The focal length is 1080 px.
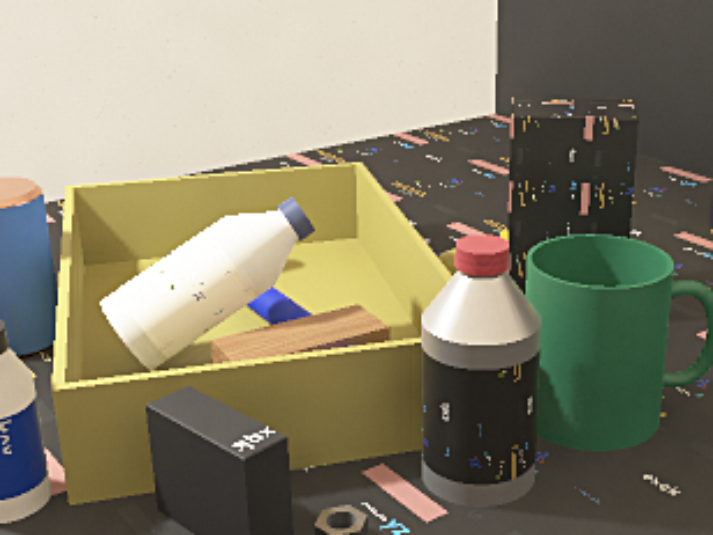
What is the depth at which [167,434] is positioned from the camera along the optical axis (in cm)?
59.5

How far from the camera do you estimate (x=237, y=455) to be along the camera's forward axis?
55.1 cm

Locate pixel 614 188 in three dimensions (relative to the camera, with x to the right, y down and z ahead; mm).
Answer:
(193, -59, 797)

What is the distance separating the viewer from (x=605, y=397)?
0.654 meters

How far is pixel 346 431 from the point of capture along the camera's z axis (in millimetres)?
663

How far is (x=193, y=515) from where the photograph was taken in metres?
0.601

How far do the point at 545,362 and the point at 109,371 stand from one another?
316mm

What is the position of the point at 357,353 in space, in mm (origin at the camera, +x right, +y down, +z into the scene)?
(1, 51, 644)

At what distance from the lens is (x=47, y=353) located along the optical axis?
0.825 m

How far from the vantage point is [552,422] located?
0.675m

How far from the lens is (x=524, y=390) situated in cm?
60.0

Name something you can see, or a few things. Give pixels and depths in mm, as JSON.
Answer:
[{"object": "mug", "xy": [607, 339], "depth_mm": 639}, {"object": "bottle", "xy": [480, 380], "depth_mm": 588}, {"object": "box", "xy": [568, 172], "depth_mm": 798}]

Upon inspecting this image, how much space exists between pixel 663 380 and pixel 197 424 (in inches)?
11.84
